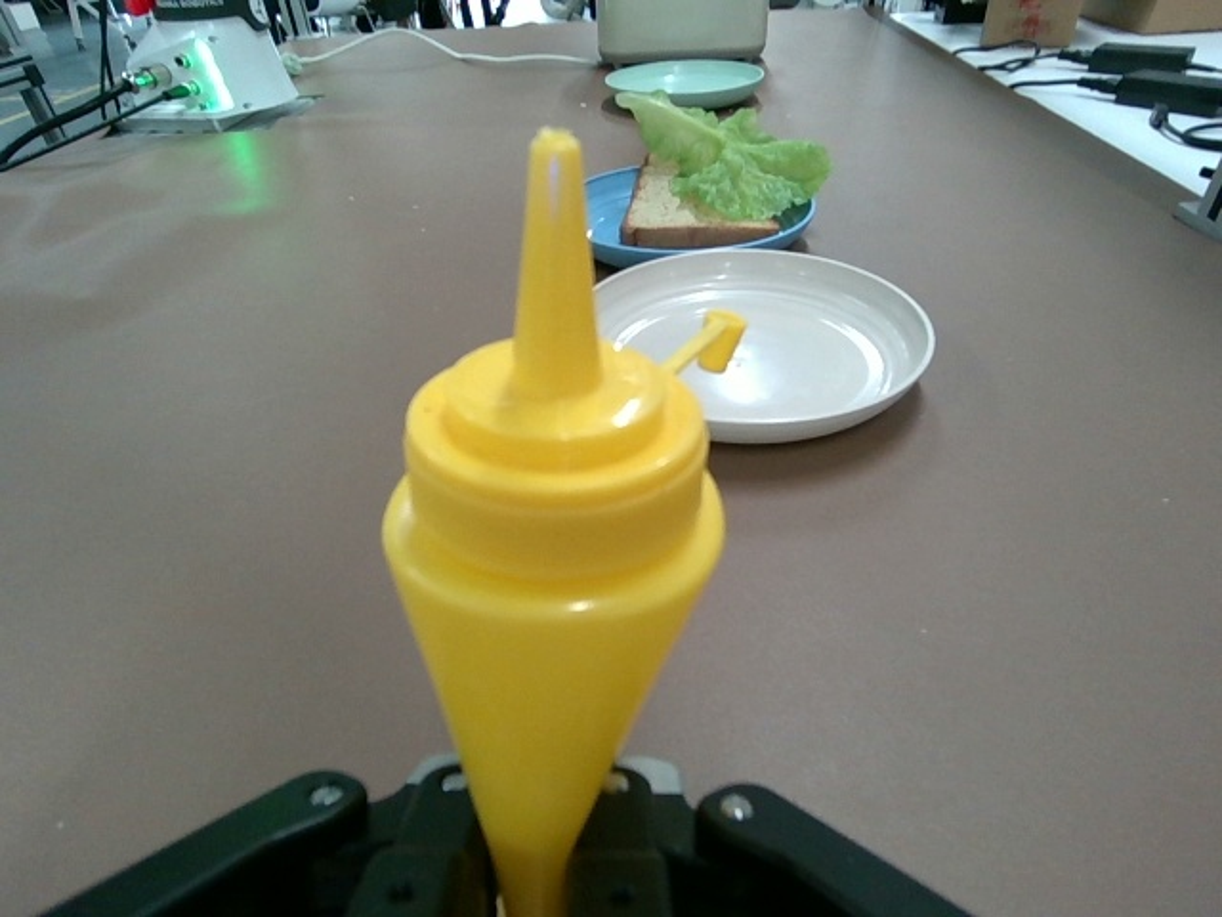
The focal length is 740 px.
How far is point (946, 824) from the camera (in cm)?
21.4
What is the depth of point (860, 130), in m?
0.790
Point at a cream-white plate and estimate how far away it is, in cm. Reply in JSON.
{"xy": [837, 342], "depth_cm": 42.1}
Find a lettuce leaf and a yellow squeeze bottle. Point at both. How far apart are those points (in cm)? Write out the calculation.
Lettuce leaf: at (745, 172), depth ≈ 55.5 cm
Yellow squeeze bottle: at (554, 530), depth ≈ 7.9 cm
Offset across the image ≈ 24.8 cm
Depth offset = 55.5 − 7.9 = 47.6 cm
Straight-line distance = √(offset across the image² + depth offset²) = √(24.8² + 47.6²) = 53.7 cm
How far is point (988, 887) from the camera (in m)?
0.200
